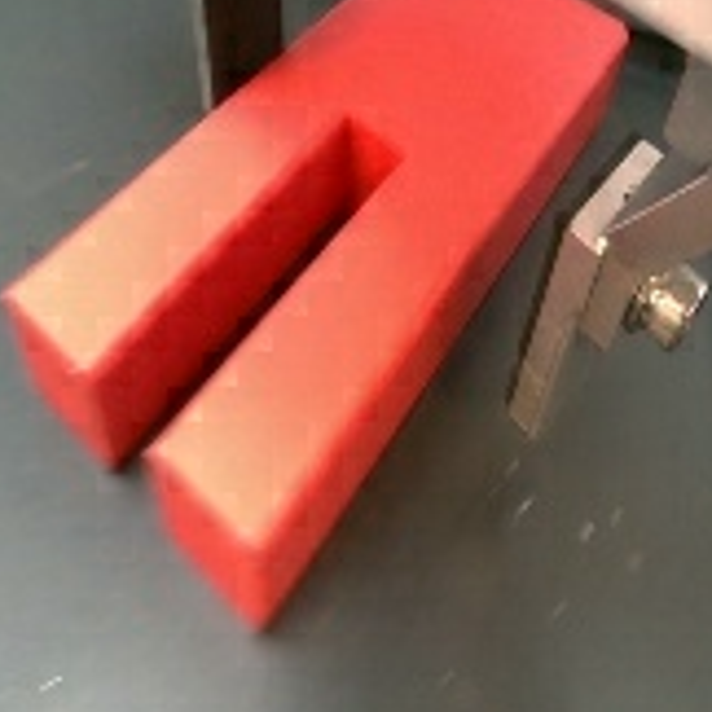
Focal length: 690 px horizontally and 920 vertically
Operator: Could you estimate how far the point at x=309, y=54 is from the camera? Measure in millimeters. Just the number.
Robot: 168
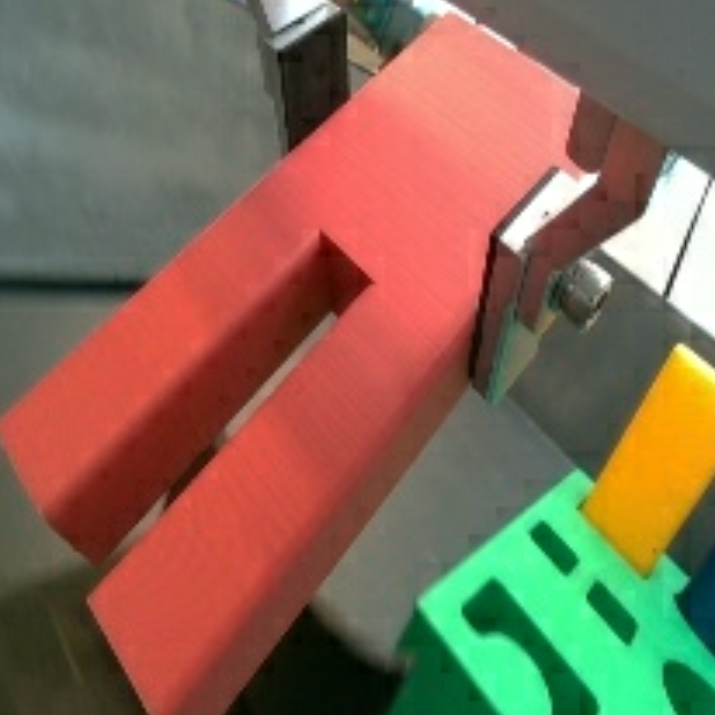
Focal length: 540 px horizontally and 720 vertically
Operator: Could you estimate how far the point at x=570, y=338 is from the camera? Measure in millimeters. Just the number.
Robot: 556
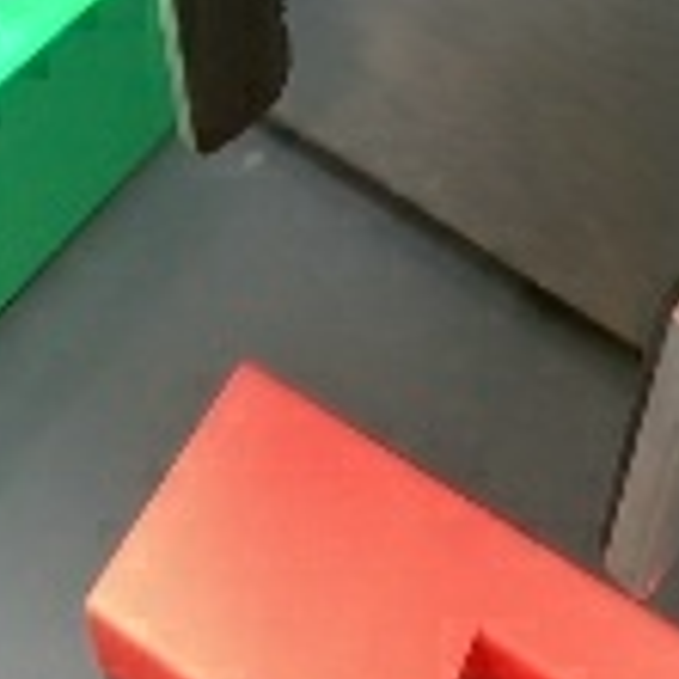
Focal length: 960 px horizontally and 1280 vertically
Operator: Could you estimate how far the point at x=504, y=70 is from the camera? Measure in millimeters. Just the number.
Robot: 286
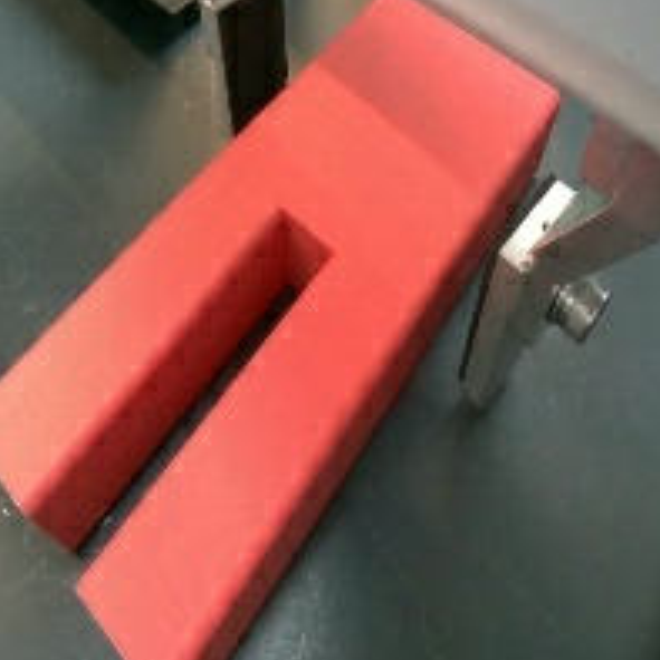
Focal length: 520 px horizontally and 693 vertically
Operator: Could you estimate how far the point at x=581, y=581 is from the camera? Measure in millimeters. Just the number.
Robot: 118
